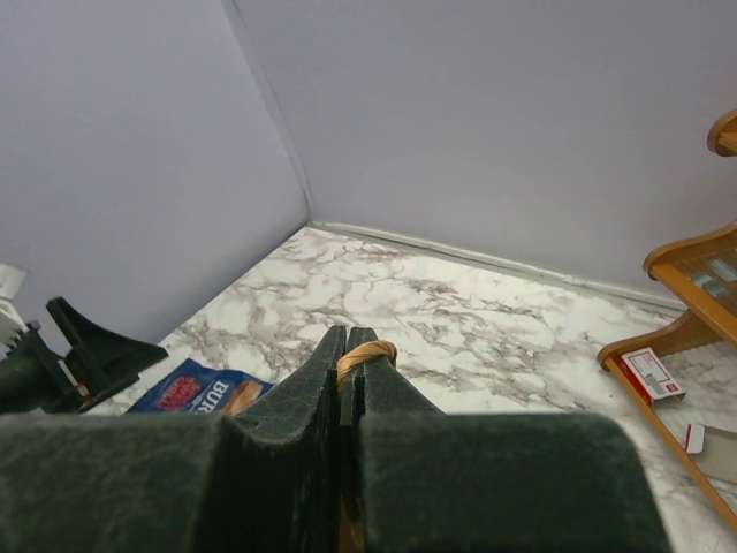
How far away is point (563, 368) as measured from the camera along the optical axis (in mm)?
587

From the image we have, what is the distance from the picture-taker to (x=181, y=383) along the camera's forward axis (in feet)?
2.26

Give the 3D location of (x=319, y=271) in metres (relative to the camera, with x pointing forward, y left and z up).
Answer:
(0.887, 0.100, 0.014)

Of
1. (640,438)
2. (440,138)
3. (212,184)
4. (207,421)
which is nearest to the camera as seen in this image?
(207,421)

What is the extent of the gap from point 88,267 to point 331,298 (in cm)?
40.0

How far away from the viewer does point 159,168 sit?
78.4cm

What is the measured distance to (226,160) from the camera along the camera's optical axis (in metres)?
0.88

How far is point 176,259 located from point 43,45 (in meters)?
0.38

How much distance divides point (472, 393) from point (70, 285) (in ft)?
2.10

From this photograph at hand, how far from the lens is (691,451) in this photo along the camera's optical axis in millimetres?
453

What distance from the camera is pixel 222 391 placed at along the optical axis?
66.3 centimetres

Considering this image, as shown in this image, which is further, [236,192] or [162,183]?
[236,192]

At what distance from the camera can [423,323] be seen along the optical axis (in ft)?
2.33

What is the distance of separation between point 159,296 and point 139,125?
0.30 meters

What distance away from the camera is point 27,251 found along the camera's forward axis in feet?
2.17

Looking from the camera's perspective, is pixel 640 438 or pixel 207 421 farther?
pixel 640 438

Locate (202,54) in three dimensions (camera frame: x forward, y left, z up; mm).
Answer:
(796, 298, 396)

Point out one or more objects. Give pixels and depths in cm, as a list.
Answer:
- twisted-paper handle (371,353): 11.4 cm
